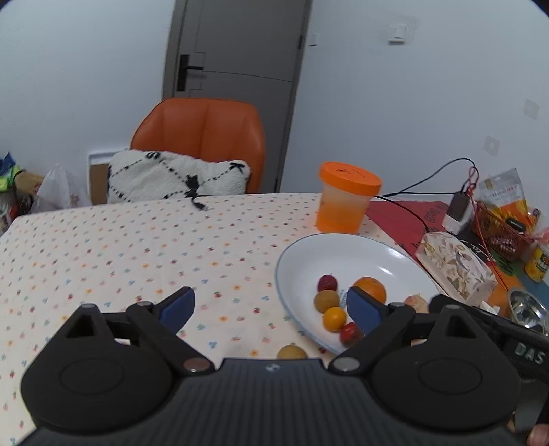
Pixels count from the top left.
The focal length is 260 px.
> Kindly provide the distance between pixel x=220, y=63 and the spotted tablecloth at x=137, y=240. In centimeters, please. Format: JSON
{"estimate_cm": 139.2}
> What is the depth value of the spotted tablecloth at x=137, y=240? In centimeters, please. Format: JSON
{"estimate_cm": 31.9}
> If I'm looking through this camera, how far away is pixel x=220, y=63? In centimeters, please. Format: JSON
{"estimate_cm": 127.3}
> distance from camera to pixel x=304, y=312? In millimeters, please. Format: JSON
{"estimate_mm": 250}
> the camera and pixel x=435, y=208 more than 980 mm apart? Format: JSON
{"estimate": false}
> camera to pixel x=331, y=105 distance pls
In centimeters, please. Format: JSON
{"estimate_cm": 125.0}
